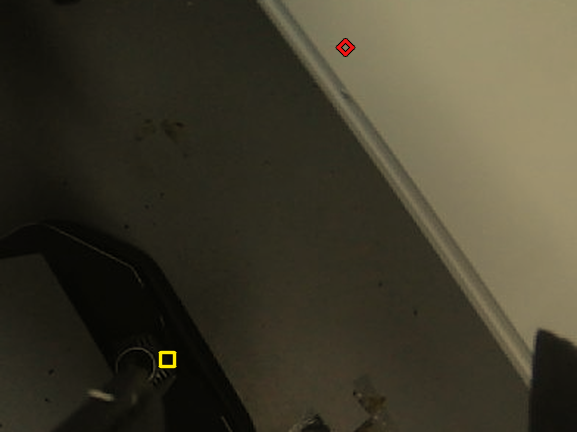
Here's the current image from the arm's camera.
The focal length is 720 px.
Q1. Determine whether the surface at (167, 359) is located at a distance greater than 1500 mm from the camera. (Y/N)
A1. N

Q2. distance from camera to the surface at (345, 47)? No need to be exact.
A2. Around 433 mm

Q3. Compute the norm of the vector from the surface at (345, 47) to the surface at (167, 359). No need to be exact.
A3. Around 614 mm

